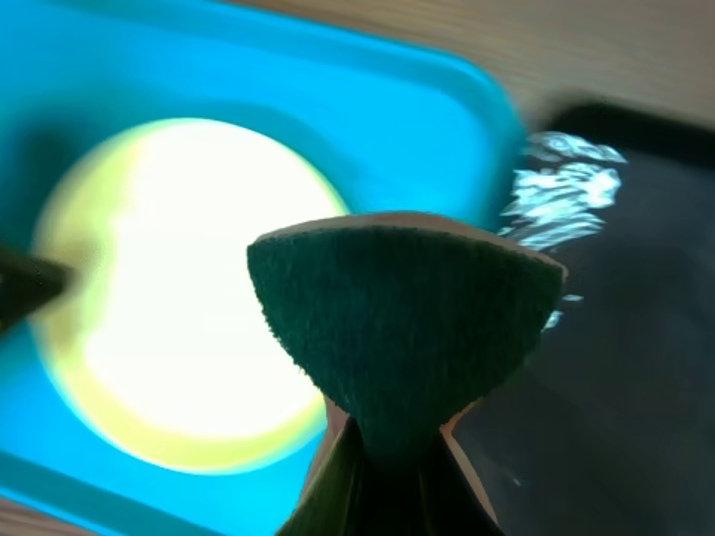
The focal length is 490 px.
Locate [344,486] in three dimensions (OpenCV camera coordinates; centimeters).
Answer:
(-0.2, 3.0, 6.7)

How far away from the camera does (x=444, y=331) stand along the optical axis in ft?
0.220

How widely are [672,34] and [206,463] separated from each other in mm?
339

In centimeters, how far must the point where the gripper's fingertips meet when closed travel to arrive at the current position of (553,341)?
17.8

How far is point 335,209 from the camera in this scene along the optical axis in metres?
0.260

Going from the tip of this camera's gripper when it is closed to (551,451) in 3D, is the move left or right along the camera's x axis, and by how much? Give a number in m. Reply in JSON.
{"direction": "right", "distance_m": 0.096}

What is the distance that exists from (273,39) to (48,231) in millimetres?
175

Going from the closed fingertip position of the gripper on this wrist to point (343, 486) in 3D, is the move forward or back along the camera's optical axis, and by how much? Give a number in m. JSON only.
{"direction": "back", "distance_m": 0.028}

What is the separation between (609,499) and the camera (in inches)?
9.49

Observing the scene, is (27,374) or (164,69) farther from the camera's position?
(27,374)

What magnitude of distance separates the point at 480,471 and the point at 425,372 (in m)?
0.215

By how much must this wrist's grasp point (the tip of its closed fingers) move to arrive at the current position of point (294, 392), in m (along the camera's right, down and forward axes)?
(-0.040, 0.034, 0.175)

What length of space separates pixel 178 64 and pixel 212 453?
22.3 centimetres

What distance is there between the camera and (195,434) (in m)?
0.283

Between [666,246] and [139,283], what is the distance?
0.945 ft

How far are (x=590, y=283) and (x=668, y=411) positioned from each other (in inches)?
2.98

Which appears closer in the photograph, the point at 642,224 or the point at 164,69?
the point at 642,224

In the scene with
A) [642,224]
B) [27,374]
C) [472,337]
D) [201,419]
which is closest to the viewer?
[472,337]

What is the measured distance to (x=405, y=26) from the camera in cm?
25.9

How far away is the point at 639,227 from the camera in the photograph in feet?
0.771

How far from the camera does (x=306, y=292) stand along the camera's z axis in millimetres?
70

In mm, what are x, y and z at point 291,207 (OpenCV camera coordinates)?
(-35, -33, 265)

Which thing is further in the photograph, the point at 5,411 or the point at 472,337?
the point at 5,411

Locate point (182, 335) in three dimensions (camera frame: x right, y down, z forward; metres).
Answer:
(-0.100, 0.039, 0.283)

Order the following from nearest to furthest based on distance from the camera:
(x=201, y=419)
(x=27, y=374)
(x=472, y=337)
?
(x=472, y=337)
(x=201, y=419)
(x=27, y=374)

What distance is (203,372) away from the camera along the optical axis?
0.281 m

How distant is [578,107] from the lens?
9.52 inches
